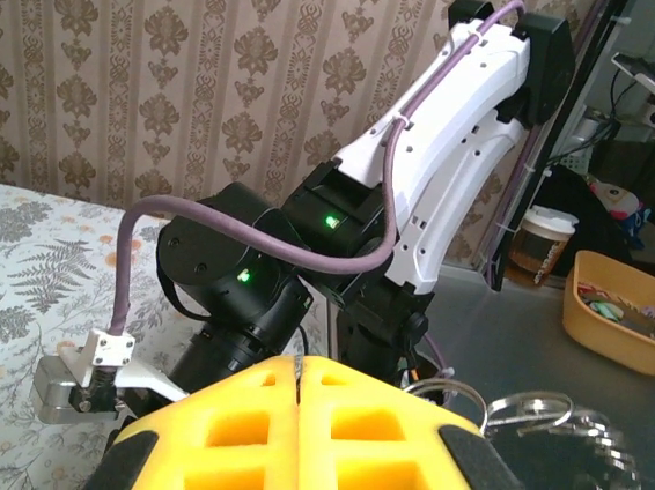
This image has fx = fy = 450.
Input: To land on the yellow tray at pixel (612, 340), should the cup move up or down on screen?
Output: down
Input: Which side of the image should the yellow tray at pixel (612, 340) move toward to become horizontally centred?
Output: left
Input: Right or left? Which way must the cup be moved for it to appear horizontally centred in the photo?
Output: left
